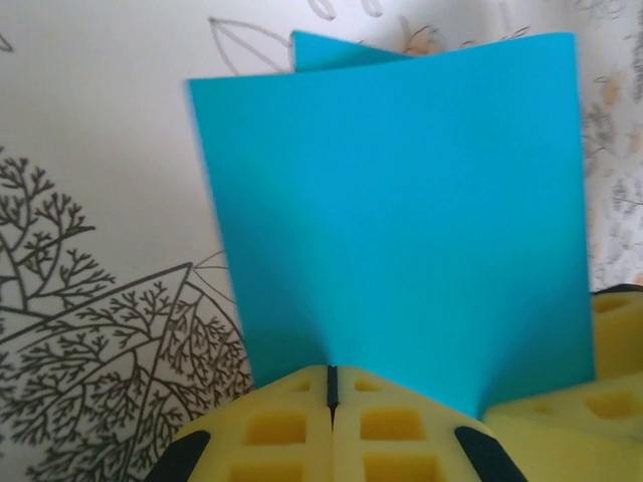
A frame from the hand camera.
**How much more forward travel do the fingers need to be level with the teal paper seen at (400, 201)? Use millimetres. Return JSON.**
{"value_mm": 20}

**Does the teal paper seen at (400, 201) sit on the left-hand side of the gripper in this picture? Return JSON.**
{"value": false}

